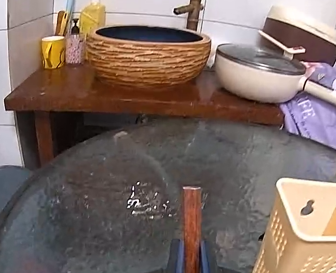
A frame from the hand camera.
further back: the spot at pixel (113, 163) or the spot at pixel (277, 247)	the spot at pixel (113, 163)
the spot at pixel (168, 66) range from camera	31.2 inches
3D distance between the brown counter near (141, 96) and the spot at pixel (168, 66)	4.3 inches
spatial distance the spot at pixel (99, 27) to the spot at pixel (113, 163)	24.3 inches
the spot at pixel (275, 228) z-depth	9.2 inches
